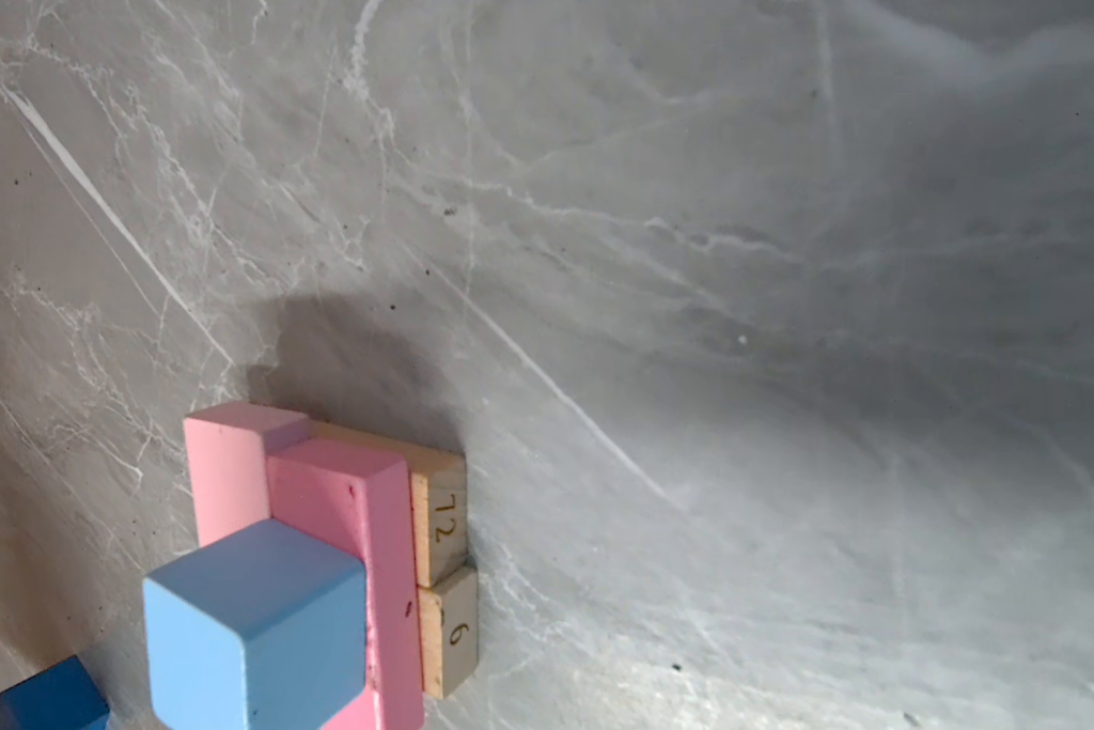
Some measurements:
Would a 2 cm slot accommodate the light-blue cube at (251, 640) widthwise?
No
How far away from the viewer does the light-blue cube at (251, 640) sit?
Around 12.0 cm
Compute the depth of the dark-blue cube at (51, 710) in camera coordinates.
Around 29.3 cm
